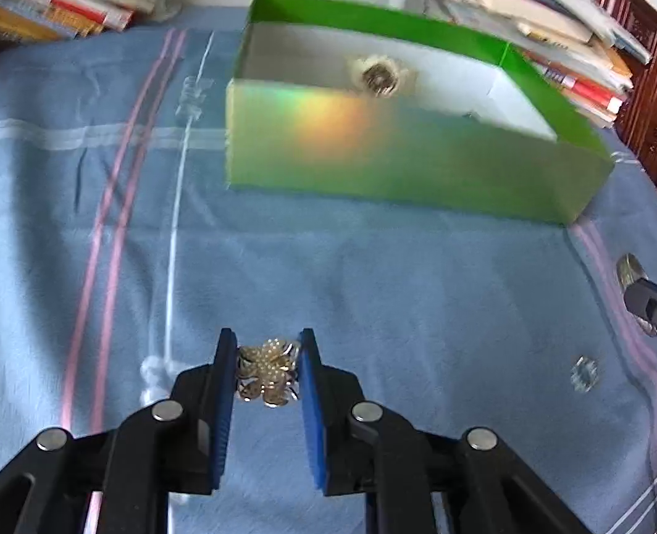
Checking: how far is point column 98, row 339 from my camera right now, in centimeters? The depth is 15.2 centimeters.
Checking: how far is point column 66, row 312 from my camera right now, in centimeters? The depth is 15.4 centimeters.
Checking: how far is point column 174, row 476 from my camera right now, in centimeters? The depth is 6.1 centimeters.
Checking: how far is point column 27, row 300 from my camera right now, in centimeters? The depth is 14.9 centimeters.
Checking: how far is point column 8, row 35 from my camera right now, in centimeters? The depth is 27.7 centimeters.
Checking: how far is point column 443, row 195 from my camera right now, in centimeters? The depth is 23.7 centimeters.
